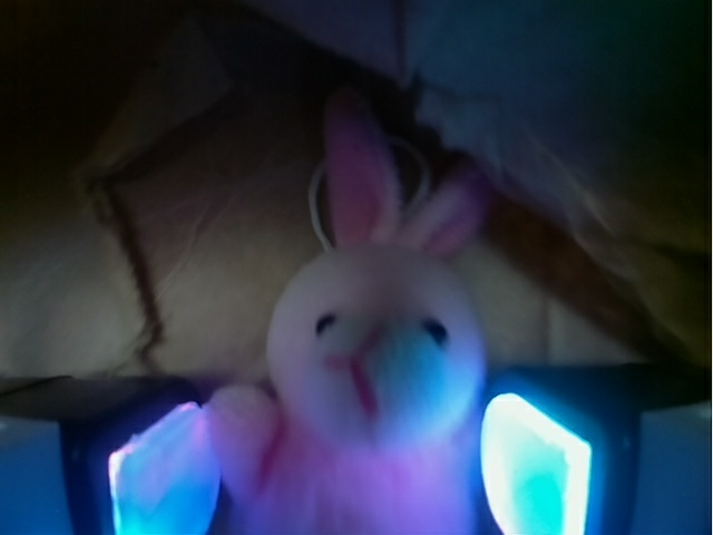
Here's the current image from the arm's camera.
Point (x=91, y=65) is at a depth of 0.082 m.
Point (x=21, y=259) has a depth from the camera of 0.078 m.
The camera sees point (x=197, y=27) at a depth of 0.083 m.
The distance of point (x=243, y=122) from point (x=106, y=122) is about 0.032 m.
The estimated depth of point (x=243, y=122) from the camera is 0.086 m.
